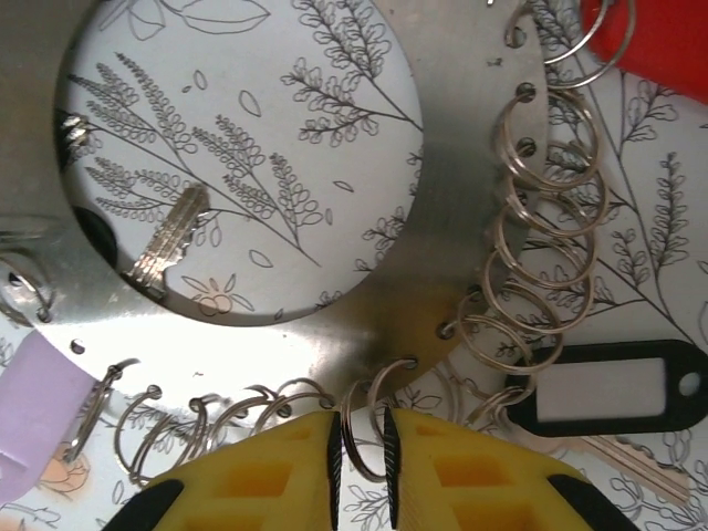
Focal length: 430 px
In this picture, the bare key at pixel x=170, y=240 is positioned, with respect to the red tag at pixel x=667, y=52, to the left.
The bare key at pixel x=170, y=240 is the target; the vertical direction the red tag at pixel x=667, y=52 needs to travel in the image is down.
